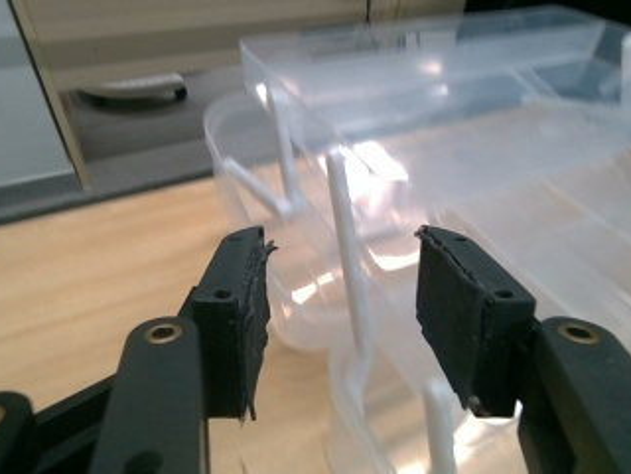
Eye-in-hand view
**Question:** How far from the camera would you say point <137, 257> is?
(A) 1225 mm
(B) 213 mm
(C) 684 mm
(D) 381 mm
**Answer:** (D)

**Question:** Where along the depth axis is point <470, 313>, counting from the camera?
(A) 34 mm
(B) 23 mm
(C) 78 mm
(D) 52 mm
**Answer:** (C)

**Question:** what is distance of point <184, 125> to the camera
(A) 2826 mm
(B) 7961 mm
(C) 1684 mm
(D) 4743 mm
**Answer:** (C)

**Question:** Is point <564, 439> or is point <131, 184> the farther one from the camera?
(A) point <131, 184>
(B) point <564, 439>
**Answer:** (A)

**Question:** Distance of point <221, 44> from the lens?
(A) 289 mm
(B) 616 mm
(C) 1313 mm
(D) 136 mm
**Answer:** (C)

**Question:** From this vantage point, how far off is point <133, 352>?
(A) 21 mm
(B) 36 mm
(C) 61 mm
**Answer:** (C)

